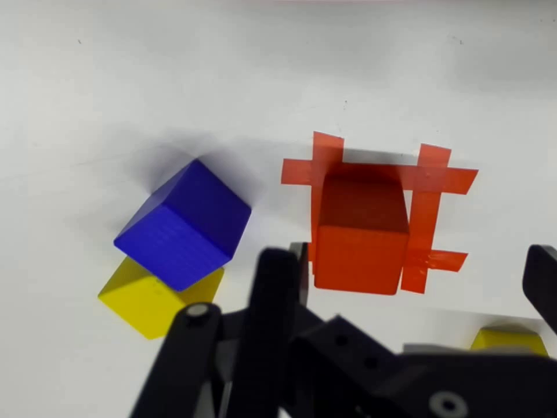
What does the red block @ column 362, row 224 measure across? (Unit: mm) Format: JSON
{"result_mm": 47}
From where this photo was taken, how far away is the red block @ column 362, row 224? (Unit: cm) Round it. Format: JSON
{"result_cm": 21}
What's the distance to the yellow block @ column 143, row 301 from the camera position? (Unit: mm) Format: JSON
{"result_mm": 250}
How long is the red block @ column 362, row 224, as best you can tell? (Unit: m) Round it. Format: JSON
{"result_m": 0.07}
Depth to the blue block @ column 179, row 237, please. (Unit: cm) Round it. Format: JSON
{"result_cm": 22}
